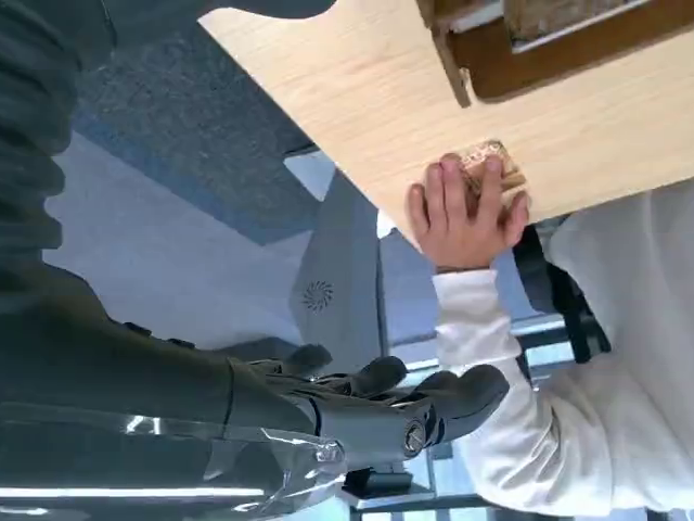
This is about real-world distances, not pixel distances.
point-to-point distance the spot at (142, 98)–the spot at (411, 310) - 1.86m
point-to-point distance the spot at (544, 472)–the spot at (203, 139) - 1.24m
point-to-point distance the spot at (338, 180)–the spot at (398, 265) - 0.84m
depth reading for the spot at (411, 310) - 2.72m
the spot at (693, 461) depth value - 0.51m
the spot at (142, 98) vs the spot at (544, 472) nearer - the spot at (544, 472)
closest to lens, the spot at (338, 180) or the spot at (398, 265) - the spot at (338, 180)
